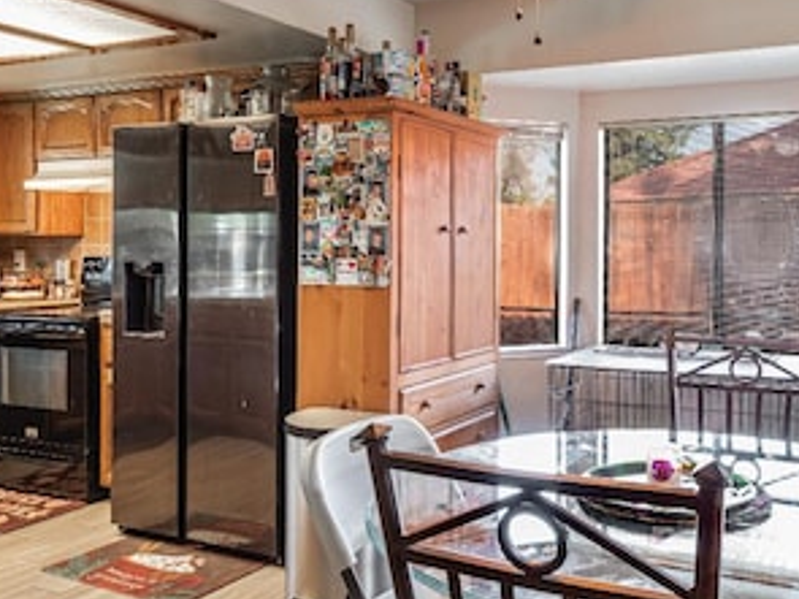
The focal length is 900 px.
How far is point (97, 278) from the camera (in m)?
4.891
